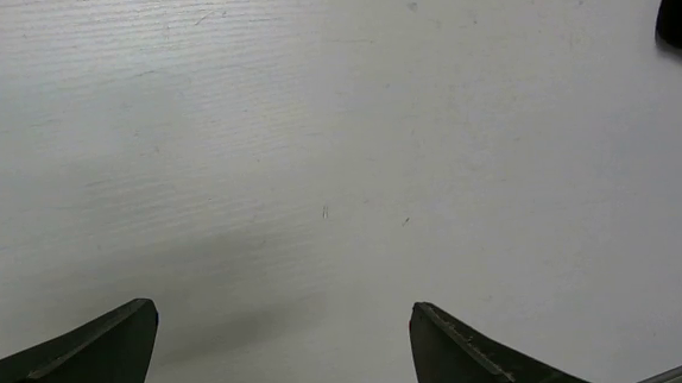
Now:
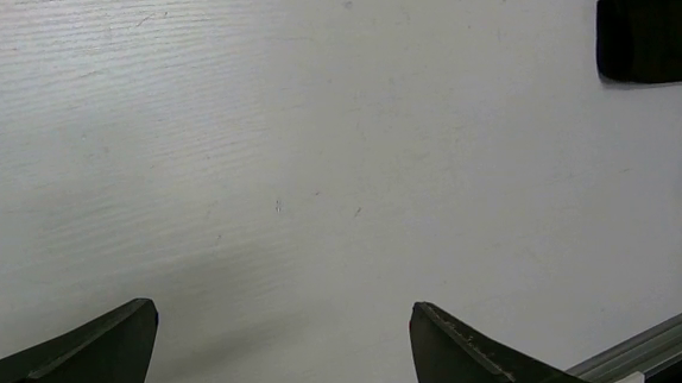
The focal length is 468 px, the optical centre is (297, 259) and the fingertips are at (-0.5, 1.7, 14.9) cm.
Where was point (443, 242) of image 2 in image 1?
[491, 255]
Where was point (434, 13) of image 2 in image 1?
[503, 17]
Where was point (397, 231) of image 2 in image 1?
[445, 242]
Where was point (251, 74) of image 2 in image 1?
[307, 77]
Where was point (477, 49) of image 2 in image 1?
[546, 55]
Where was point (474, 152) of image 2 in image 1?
[532, 165]
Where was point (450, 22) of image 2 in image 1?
[520, 26]
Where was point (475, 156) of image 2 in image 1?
[533, 168]
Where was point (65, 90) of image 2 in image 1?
[121, 89]
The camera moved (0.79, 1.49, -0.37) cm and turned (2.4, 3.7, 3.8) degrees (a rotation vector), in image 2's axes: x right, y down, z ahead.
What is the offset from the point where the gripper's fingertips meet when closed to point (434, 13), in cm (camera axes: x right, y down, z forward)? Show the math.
Same point in image 1: (503, 17)
Lens distortion: small
With the camera's turn undone = (503, 17) rotated by (-2.4, -3.7, -3.8) degrees = (449, 35)
Parallax in y = 35 - 13 = 22 px
Pixels from centre = 35 - 259 = -224 px
Depth = (focal length × move down - pixels from centre × move ahead) / parallax = (468 × 1.49 - (-224) × (-0.37)) / 22 = (697.32 - 82.88) / 22 = 614.44 / 22 = 27.9 cm
Right of the camera = (x - centre x) × depth / focal length = (434 - 297) × 27.9 / 468 = 8.2 cm
Down from the camera = (y - centre y) × depth / focal length = (13 - 259) × 27.9 / 468 = -14.7 cm
Offset = (right, down, depth) - fingertips = (8.2, -14.7, 27.9) - (-0.5, 1.7, 14.9) = (8.7, -16.4, 13.0) cm
Between the fingers? no
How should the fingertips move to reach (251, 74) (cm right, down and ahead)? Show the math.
Same point in image 1: (307, 77)
Lens distortion: small
With the camera's turn undone = (307, 77) rotated by (-2.4, -3.7, -3.8) degrees = (266, 100)
Parallax in y = 100 - 74 = 26 px
Pixels from centre = 100 - 259 = -159 px
Depth = (focal length × move down - pixels from centre × move ahead) / parallax = (468 × 1.49 - (-159) × (-0.37)) / 26 = (697.32 - 58.83) / 26 = 638.49 / 26 = 24.6 cm
Right of the camera = (x - centre x) × depth / focal length = (251 - 297) × 24.6 / 468 = -2.4 cm
Down from the camera = (y - centre y) × depth / focal length = (74 - 259) × 24.6 / 468 = -9.7 cm
Offset = (right, down, depth) - fingertips = (-2.4, -9.7, 24.6) - (-0.5, 1.7, 14.9) = (-1.9, -11.4, 9.7) cm
Between the fingers? no
